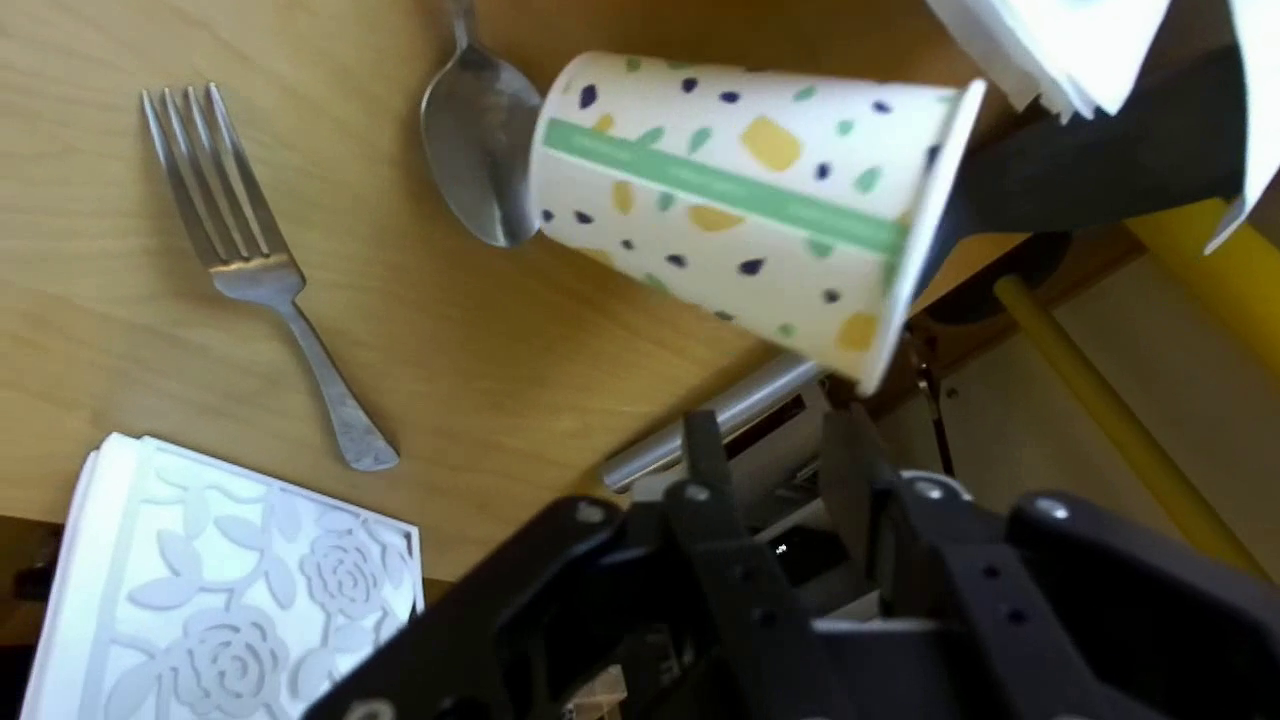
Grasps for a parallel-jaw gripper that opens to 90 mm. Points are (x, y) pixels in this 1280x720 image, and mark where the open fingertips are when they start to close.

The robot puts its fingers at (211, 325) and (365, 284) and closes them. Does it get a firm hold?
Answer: No

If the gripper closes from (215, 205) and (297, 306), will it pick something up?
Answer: No

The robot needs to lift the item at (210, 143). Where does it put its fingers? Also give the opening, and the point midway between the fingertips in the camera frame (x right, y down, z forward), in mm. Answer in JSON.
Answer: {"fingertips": [[157, 235], [314, 207]], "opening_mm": 49, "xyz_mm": [-135, -47, 242]}

